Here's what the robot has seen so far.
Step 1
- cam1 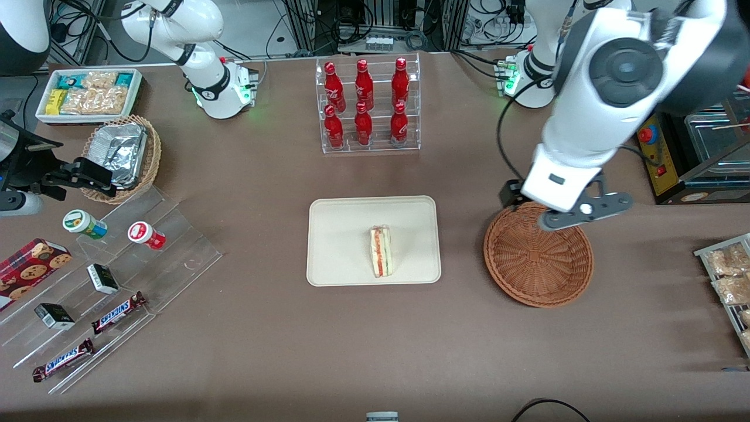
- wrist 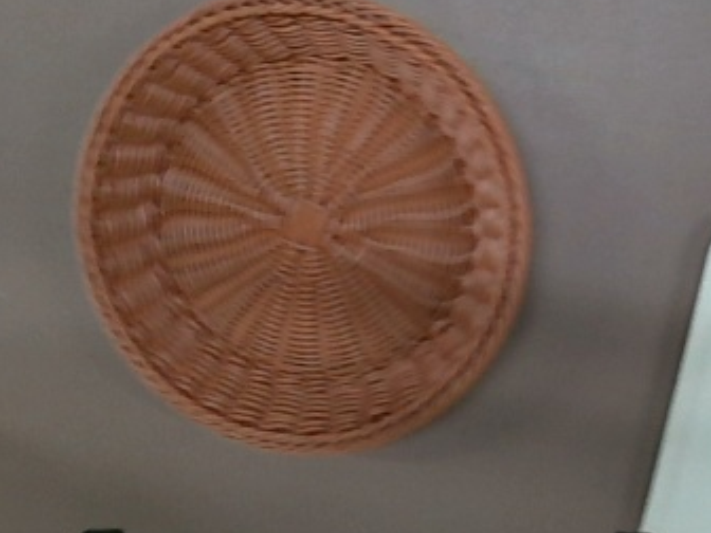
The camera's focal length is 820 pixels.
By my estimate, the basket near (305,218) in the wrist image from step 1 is fifty-six centimetres from the camera.
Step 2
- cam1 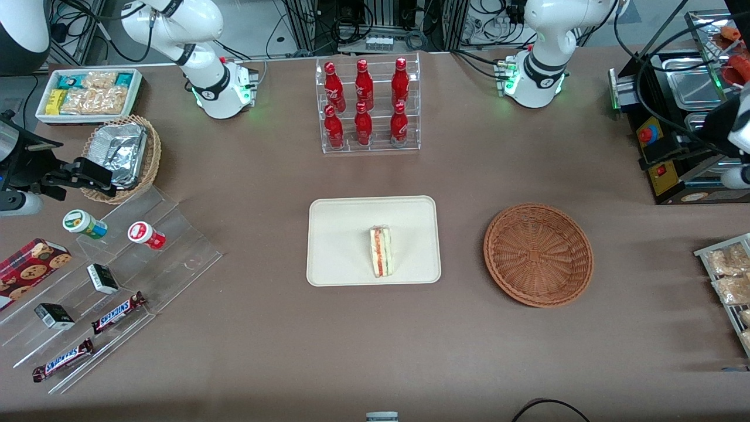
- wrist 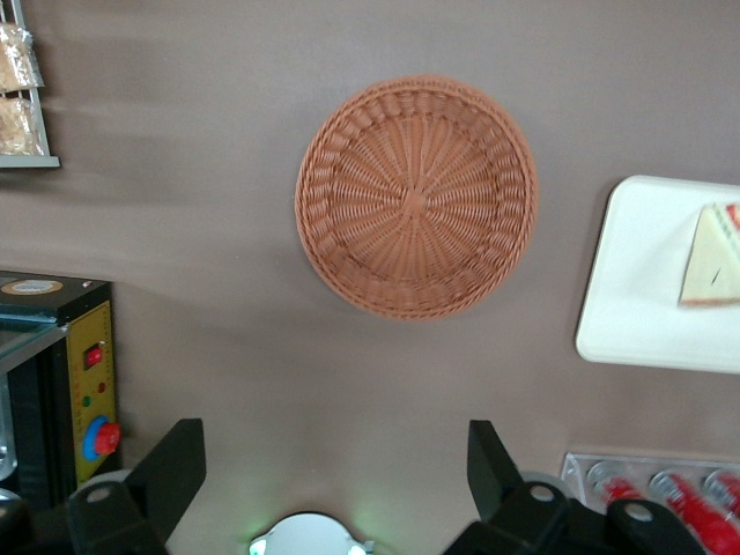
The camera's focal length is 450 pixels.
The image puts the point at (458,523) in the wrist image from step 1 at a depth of fifty-eight centimetres.
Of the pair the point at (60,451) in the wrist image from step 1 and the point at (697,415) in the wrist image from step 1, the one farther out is the point at (60,451) in the wrist image from step 1.
